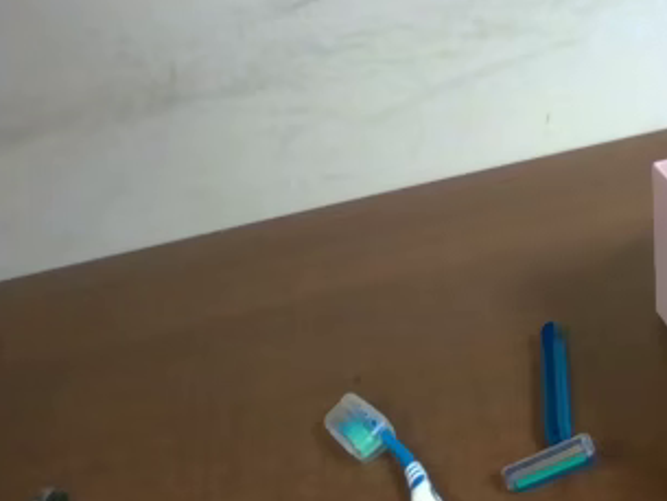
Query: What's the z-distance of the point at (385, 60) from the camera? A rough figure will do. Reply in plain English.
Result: Maybe 23 inches.
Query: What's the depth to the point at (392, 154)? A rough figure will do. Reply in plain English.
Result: Roughly 24 inches.
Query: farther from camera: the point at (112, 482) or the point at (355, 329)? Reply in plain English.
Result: The point at (355, 329) is deeper.
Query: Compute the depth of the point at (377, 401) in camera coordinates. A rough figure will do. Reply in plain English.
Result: That's 15 inches.
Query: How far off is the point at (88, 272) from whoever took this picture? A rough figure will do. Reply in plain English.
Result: 25 inches from the camera.
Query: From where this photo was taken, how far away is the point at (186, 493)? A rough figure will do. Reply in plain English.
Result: 14 inches.
